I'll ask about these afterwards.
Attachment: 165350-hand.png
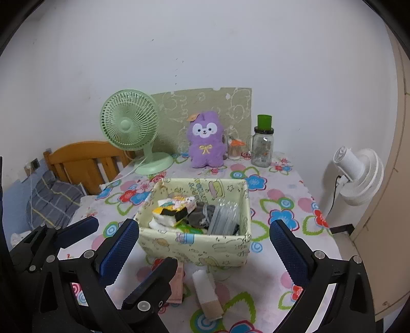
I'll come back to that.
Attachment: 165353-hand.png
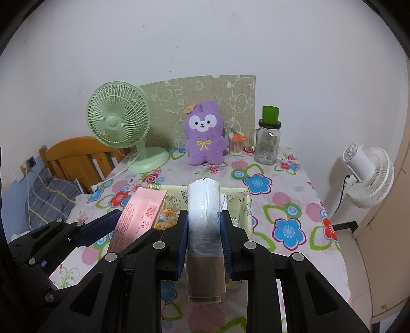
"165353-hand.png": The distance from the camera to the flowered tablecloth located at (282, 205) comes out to 35cm.
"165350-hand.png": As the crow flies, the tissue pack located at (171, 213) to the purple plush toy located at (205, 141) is 35cm.
